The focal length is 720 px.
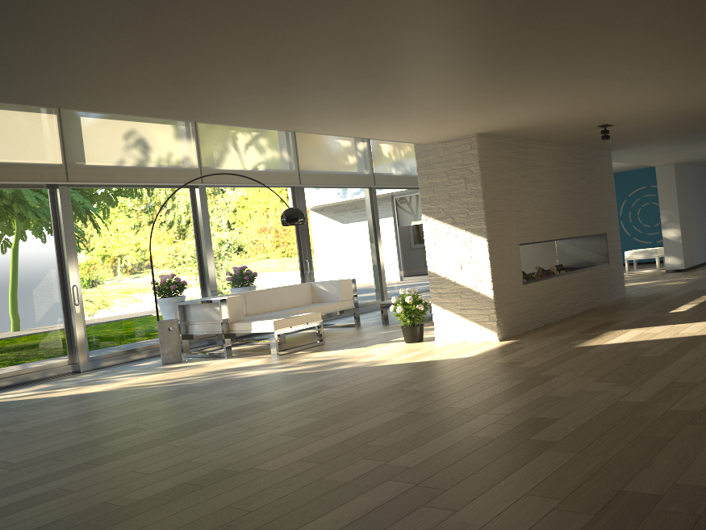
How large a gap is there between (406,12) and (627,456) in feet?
6.81

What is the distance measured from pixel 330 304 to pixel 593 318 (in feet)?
10.7

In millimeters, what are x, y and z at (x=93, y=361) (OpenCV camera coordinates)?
(-2901, 1076, 7959)

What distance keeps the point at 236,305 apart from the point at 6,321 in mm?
2368

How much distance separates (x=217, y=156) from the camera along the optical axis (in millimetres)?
9475

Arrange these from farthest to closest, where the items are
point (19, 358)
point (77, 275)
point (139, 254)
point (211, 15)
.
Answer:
point (139, 254) → point (77, 275) → point (19, 358) → point (211, 15)

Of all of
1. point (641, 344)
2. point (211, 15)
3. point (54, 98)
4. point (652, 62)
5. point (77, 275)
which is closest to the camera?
point (211, 15)

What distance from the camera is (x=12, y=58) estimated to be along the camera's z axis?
10.0 feet

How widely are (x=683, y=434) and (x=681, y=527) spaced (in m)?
1.06

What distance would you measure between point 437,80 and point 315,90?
75cm

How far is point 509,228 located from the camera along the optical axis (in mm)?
7052

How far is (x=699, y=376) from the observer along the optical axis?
14.2 ft

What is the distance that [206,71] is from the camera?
3598 millimetres

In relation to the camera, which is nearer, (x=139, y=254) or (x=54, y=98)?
(x=54, y=98)

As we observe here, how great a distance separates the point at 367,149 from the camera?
39.7 ft

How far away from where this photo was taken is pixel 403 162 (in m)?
12.9

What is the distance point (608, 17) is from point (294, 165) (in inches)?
295

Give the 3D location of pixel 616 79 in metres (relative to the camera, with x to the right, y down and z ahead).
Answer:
(1.81, -1.27, 4.95)

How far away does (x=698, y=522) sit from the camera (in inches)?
88.5

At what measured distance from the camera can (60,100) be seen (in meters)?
3.83

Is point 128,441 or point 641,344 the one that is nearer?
point 128,441

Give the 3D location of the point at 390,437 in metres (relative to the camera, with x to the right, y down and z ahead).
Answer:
(0.20, 0.89, 3.68)

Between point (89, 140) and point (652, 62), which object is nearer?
point (652, 62)
